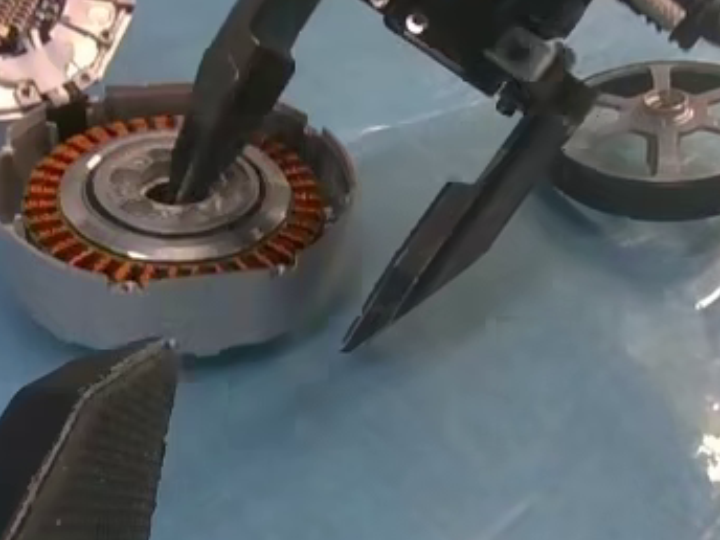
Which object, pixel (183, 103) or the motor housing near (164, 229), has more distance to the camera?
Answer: Pixel (183, 103)
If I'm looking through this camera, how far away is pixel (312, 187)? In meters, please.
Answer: 0.236 m
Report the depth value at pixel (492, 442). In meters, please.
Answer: 0.208 m
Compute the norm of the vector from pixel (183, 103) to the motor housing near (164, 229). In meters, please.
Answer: 0.055 m
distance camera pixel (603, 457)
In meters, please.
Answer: 0.207 m
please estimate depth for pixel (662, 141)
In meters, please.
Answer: 0.271 m
